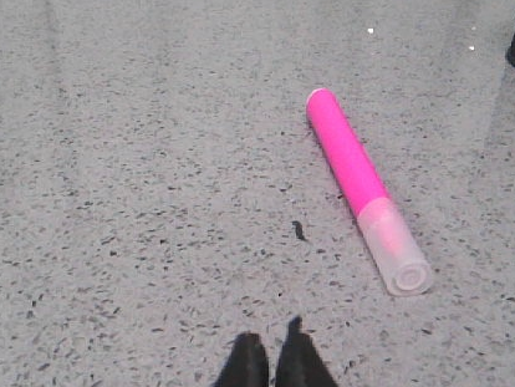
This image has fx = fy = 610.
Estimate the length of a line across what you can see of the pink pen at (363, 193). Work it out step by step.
Actual size: about 1.5 cm
Endpoints: (348, 201), (382, 184)
Size in pixels = sqrt((382 - 348)^2 + (201 - 184)^2) = 38 px
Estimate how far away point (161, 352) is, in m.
0.178
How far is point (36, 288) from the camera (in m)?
0.199
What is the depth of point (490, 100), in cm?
32.4
